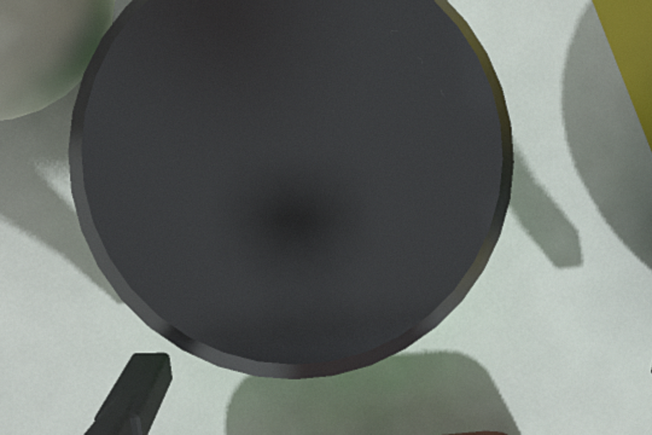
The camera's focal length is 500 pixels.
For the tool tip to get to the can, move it 1.0 inches left, 1.7 inches up and 0.1 inches back.
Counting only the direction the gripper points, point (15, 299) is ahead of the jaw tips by 0.7 inches.
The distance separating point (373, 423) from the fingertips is 1.1 inches.
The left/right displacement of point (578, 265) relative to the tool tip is 1.9 inches right.
